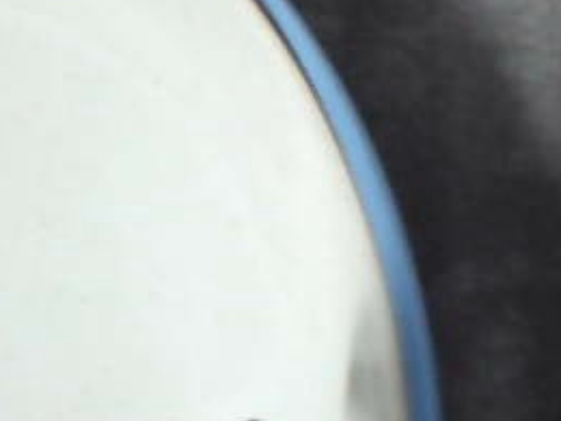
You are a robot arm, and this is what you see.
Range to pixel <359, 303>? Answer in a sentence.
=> Measured from the camera, pixel <359, 303> is 125 millimeters away.
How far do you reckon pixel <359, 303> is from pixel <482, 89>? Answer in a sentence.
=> As the crow flies, pixel <359, 303> to pixel <482, 89> is 37 millimeters.
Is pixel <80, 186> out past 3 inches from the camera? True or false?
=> true
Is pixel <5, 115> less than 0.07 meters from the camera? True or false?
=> false
